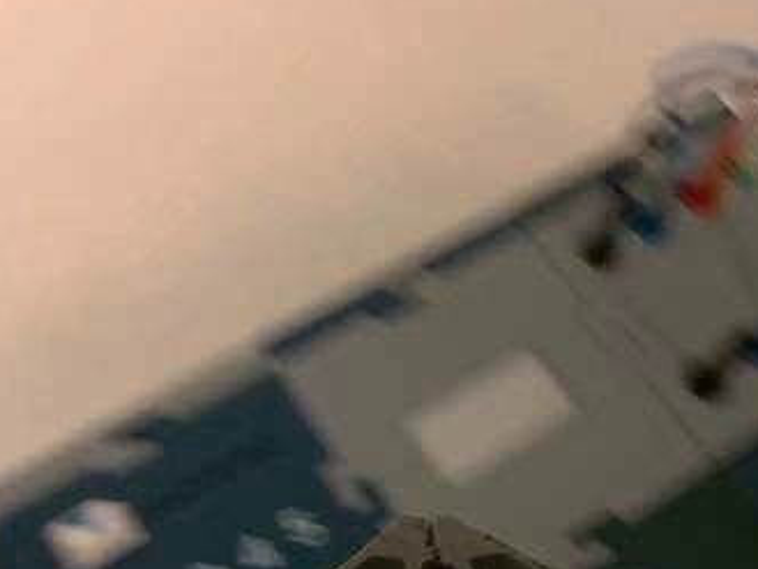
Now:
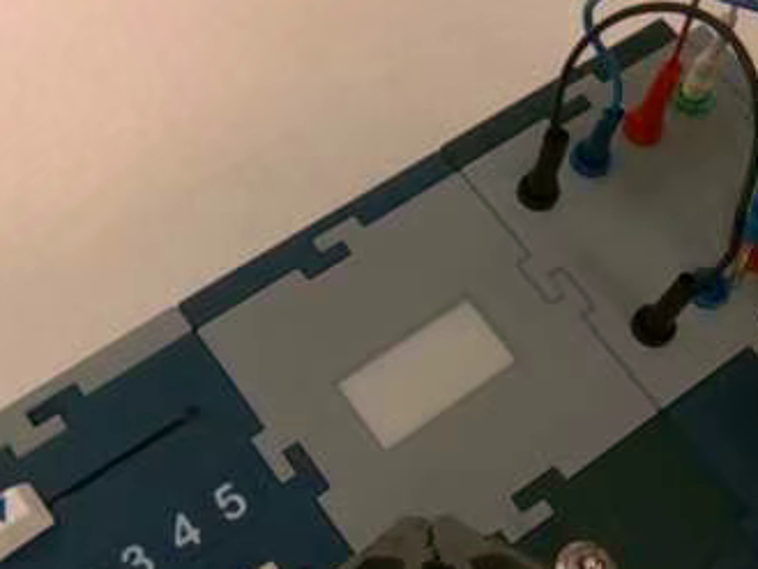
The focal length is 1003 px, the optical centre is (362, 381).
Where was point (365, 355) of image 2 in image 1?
[434, 397]
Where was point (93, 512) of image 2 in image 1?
[172, 531]
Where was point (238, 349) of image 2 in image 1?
[315, 384]
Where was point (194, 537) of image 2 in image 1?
[274, 561]
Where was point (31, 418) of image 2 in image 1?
[118, 440]
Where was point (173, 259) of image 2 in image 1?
[243, 303]
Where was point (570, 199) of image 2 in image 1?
[630, 260]
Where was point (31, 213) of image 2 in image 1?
[109, 254]
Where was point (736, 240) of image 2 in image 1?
out of view
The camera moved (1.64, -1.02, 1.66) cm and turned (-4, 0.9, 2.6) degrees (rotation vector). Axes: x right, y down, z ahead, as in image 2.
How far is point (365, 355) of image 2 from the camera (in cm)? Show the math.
Same point in image 1: (434, 397)
Lens distortion: small
With the camera's turn undone = (434, 397) rotated by (4, -0.9, -2.6) degrees = (417, 324)
Parallax in x = 417 - 365 = 52 px
Pixels from centre = 417 - 362 = 55 px
Depth = (focal length * move right - pixels from centre * move ahead) / parallax = (1003 * 1.64 - 55 * 1.66) / 52 = (1644.92 - 91.3) / 52 = 1553.62 / 52 = 29.9 cm
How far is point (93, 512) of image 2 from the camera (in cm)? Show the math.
Same point in image 1: (172, 531)
Lens distortion: small
With the camera's turn undone = (172, 531) rotated by (4, -0.9, -2.6) degrees = (163, 469)
Parallax in x = 163 - 93 = 70 px
Pixels from centre = 163 - 362 = -199 px
Depth = (focal length * move right - pixels from centre * move ahead) / parallax = (1003 * 1.64 - (-199) * 1.66) / 70 = (1644.92 - (-330.34)) / 70 = 1975.26 / 70 = 28.2 cm
